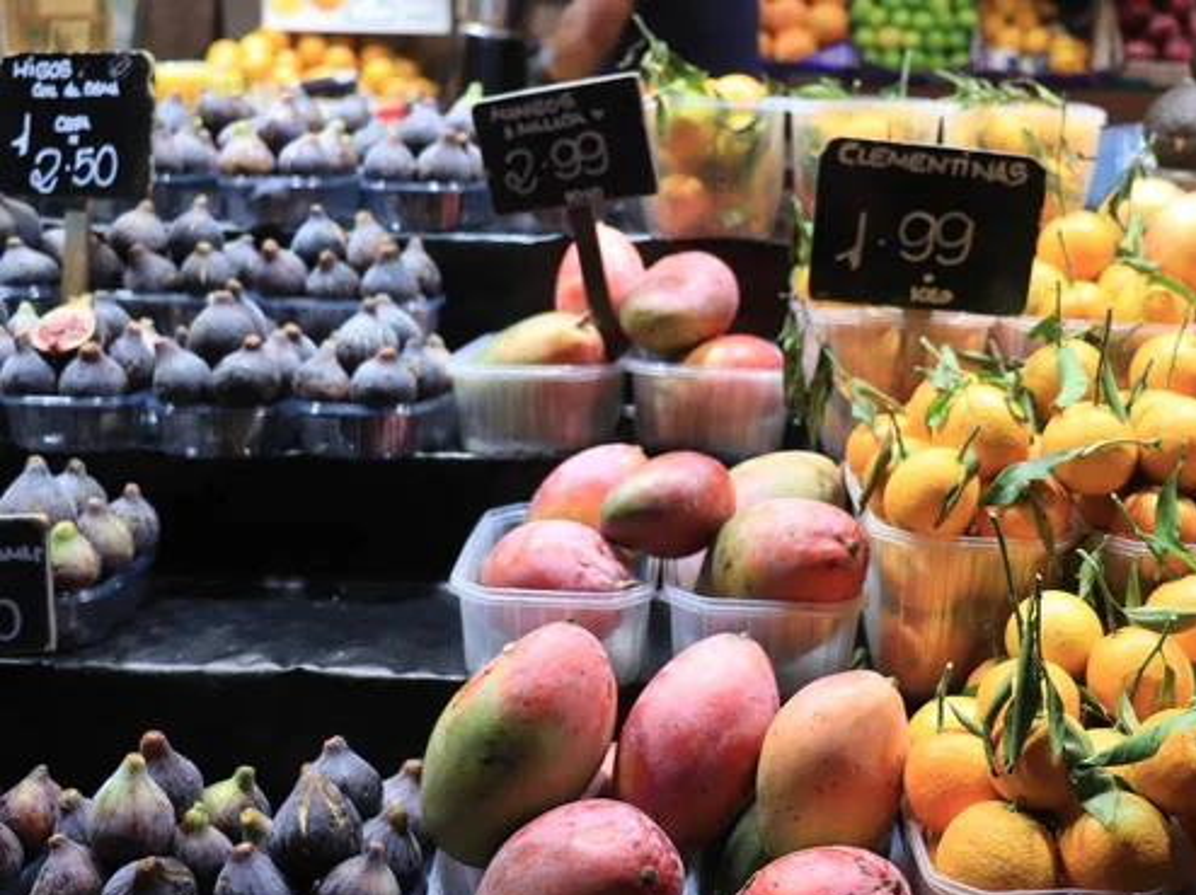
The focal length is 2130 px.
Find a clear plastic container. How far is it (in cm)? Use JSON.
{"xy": [945, 601], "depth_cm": 121.4}
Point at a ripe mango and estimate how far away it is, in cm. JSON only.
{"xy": [519, 741], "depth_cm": 110.1}
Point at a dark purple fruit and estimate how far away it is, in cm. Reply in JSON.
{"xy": [66, 888], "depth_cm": 114.9}
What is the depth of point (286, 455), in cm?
144.2
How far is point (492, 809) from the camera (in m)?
1.11
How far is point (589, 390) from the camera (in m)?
1.43
